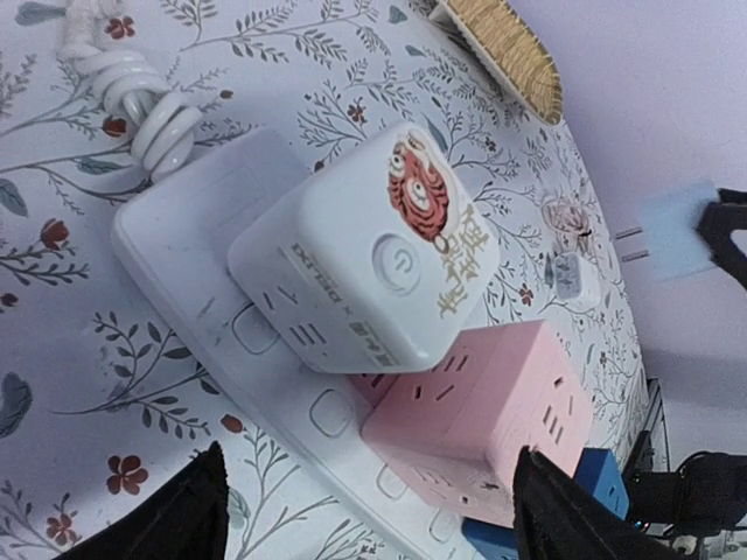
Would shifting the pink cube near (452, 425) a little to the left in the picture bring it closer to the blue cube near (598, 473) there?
no
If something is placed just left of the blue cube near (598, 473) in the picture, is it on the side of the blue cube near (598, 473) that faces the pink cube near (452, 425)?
yes
